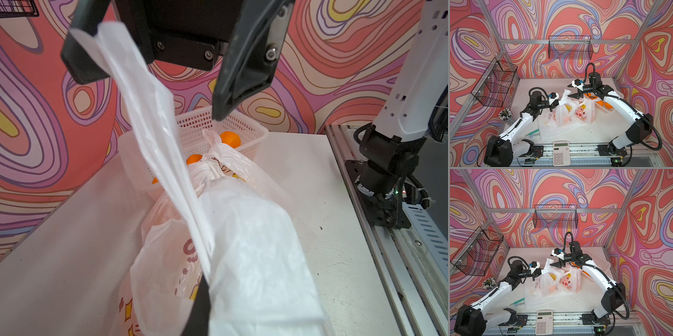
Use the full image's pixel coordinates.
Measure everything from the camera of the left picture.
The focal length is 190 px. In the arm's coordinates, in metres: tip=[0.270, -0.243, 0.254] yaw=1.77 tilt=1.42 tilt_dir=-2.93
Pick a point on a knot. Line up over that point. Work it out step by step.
Knot: pixel (209, 168)
Spot straight below the gripper: (214, 271)
Gap right in the picture ≈ -0.015 m
Gap up in the picture ≈ 0.198 m
Picture right, in the arm's axes = (cos(yaw), sin(yaw)) = (cos(1.77), sin(1.77)) = (-0.198, 0.980)
Picture up, in the arm's axes = (-sin(yaw), cos(yaw)) = (-0.980, -0.198)
Move = gap right × picture right + gap up × picture up = -0.015 × (-0.198, 0.980) + 0.198 × (-0.980, -0.198) = (-0.191, -0.054) m
New position = tip + move = (0.270, -0.243) + (-0.191, -0.054) = (0.079, -0.297) m
Length of the move = √((-0.191)² + (-0.054)²) = 0.198 m
Already lined up (within 0.02 m)? 0.198 ≥ 0.02, so no
